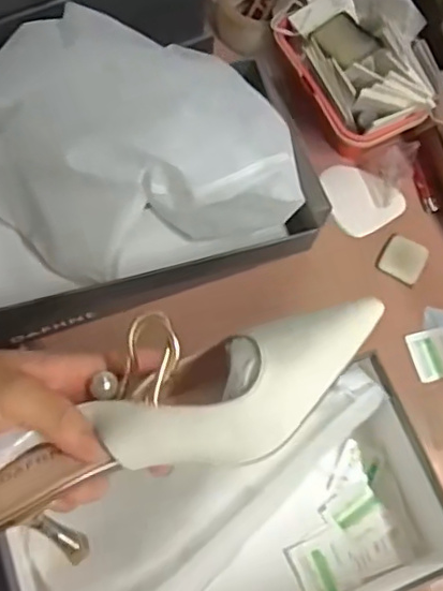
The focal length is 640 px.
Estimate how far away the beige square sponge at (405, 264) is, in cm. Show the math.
Edges: (382, 249), (424, 270)
Physical size ≈ 4.4 cm
Size in the image = sqrt((424 - 382)^2 + (270 - 249)^2) = 47 px
Distance = focal length * physical size / size in the image = 640 * 4.4 / 47 = 59.9 cm
